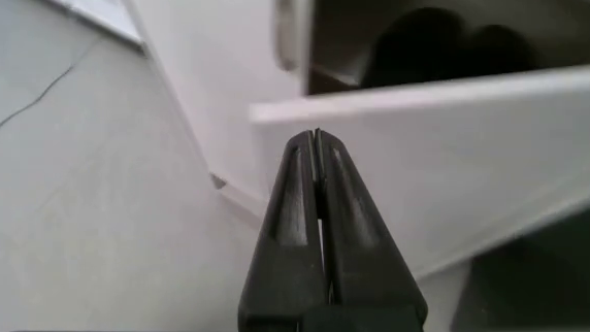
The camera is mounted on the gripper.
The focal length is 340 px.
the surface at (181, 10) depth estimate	41.7 cm
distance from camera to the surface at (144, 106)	119.4 cm
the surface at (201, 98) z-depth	58.6 cm
